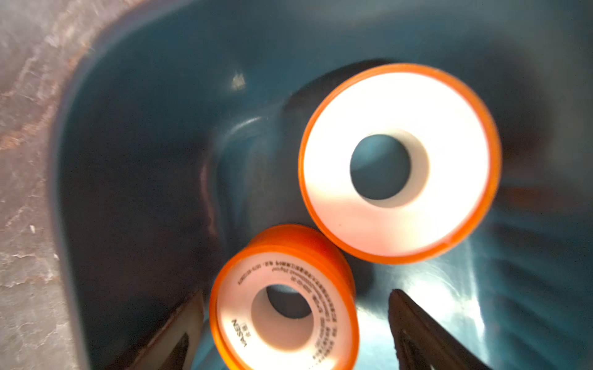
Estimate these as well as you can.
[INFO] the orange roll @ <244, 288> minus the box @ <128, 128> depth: 0.023 m
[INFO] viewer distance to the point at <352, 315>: 0.088 m
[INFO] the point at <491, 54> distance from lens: 0.067 m
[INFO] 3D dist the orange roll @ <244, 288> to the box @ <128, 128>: 0.079 m
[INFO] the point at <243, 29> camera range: 0.064 m
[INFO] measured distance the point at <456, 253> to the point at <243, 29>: 0.126 m
